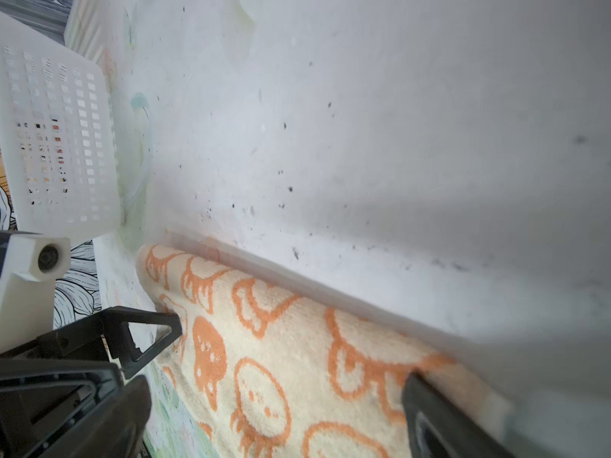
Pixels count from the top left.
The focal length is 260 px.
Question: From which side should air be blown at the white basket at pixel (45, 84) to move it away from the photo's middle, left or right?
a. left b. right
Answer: b. right

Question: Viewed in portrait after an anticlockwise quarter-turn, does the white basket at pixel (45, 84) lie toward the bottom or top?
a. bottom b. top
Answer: a. bottom

